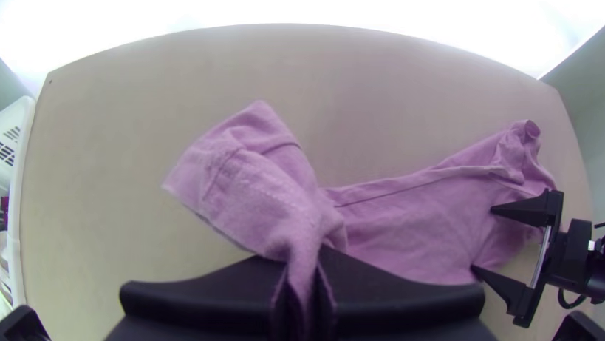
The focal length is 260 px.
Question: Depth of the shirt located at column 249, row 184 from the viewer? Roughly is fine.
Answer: Roughly 10 centimeters.

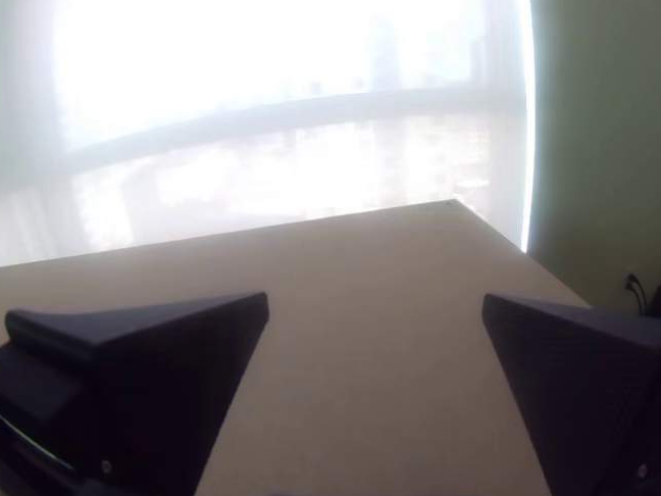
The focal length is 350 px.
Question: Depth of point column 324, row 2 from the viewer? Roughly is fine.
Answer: Roughly 59 centimeters.

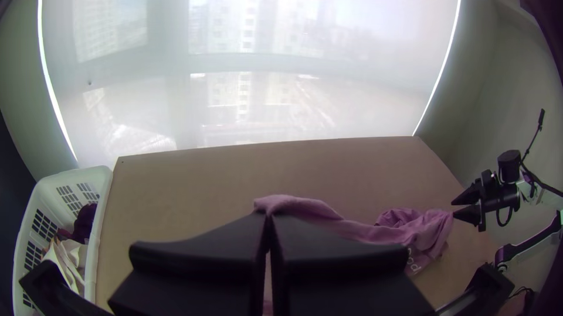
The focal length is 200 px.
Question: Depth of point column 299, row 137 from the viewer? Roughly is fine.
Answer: Roughly 90 centimeters.

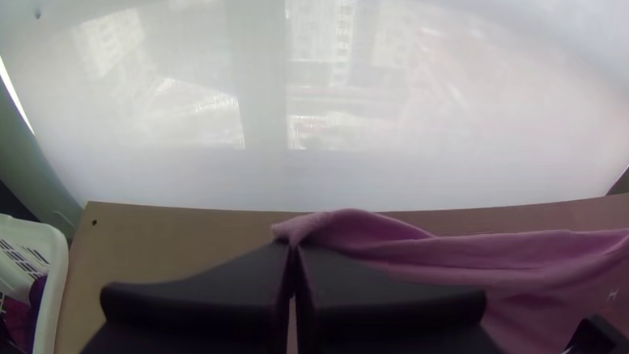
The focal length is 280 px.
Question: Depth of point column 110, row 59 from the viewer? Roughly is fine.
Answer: Roughly 32 centimeters.

